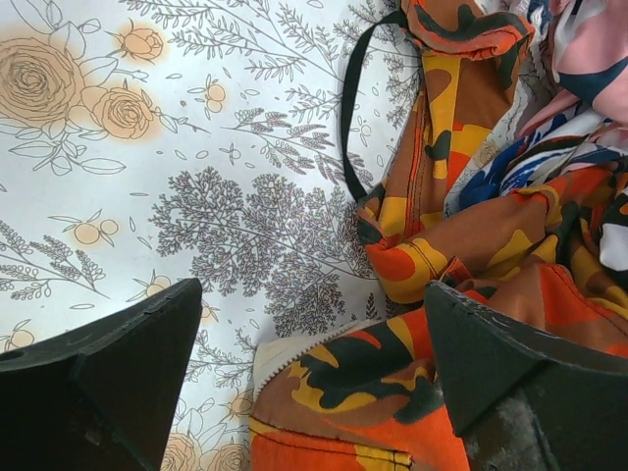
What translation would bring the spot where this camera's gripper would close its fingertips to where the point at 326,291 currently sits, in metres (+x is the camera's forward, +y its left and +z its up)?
(0.117, -0.009, -0.017)

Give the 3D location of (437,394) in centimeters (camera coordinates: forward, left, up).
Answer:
(16.4, -5.2, -6.7)

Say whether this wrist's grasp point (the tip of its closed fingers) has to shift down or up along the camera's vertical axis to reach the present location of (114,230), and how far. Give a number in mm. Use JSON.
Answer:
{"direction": "up", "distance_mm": 24}

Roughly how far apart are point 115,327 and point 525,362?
0.094 metres

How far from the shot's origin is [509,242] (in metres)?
0.258

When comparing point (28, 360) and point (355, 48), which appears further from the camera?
point (355, 48)

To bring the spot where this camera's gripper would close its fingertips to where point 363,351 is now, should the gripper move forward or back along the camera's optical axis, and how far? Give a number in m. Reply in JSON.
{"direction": "forward", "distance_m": 0.048}

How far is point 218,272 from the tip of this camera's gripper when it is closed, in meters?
0.099

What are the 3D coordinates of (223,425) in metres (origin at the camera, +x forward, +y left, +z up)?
(0.238, 0.058, -0.117)

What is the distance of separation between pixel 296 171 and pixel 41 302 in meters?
0.159

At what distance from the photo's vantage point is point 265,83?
0.236 meters

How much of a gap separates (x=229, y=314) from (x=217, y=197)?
0.072 m

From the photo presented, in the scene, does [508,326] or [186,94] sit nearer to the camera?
[508,326]

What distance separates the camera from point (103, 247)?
0.663ft

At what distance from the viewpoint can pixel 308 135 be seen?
252 mm

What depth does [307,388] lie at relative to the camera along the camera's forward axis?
19.1cm

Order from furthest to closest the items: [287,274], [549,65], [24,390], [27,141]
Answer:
1. [549,65]
2. [287,274]
3. [27,141]
4. [24,390]

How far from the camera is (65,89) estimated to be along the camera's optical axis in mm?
190

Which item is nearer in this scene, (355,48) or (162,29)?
(162,29)

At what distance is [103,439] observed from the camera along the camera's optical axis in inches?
3.26

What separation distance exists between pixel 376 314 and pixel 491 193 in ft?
0.432

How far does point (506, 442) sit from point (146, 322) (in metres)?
0.093

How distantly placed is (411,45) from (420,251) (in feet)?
0.523

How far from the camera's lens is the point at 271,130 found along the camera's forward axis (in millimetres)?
240

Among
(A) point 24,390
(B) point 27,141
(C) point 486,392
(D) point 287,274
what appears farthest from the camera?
(D) point 287,274

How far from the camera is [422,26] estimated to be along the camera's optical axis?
0.850 ft

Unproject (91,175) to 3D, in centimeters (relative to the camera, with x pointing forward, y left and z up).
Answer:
(19.7, 11.6, 3.3)
